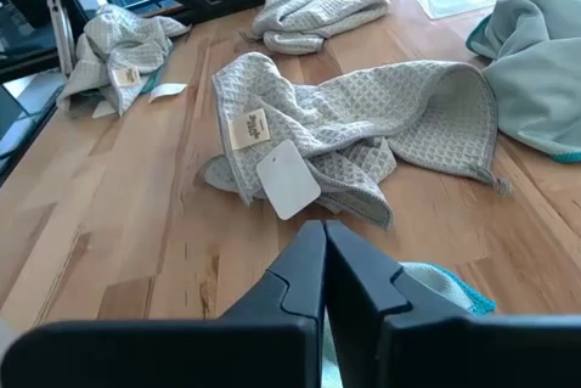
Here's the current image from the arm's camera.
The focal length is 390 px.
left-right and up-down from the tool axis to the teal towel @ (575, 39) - right: 7.3 inches / up: 1.8 inches
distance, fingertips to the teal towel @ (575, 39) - 10.5 inches
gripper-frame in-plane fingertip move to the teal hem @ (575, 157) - right: 7.0 inches / down: 1.1 inches
